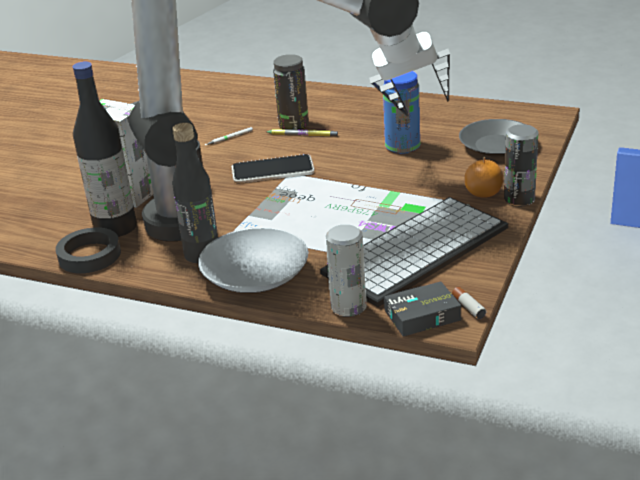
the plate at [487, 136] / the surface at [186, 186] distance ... 0.66m
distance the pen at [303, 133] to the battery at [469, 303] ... 0.66m
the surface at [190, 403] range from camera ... 2.75m
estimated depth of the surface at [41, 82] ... 2.36m
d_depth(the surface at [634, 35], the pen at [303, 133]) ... 2.67m
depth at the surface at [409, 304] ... 1.48m
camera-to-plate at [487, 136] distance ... 1.97m
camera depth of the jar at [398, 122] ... 1.90m
